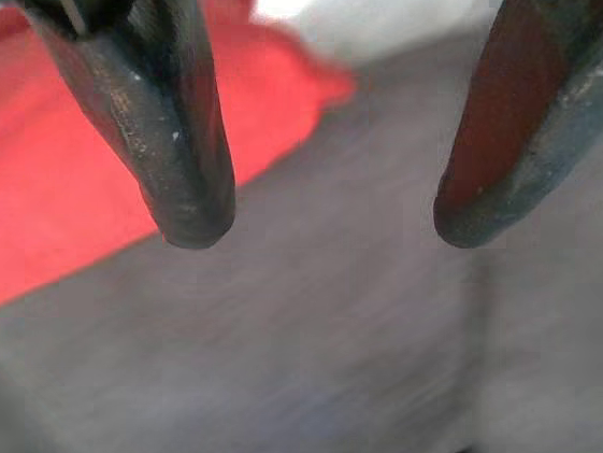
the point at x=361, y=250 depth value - 37 centimeters
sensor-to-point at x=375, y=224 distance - 36 centimeters
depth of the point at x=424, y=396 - 47 centimeters
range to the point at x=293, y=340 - 39 centimeters
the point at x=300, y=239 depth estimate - 36 centimeters
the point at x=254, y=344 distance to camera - 38 centimeters
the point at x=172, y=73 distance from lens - 6 centimeters
